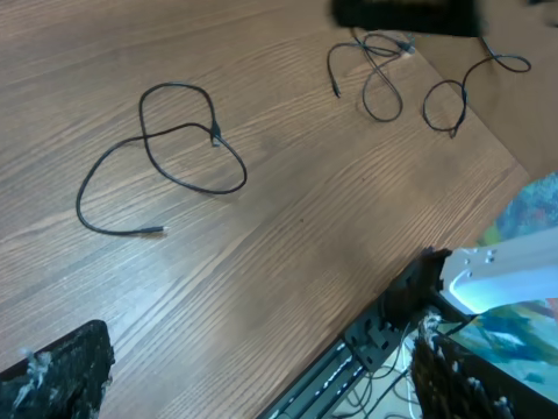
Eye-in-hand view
depth of the spot at (552, 211) = 90.7 centimeters
camera depth of the spot at (223, 238) = 56.0 centimeters
further back: the spot at (538, 377) or the spot at (414, 127) = the spot at (538, 377)
the spot at (538, 377) to the spot at (414, 127) dist = 93.9 centimeters
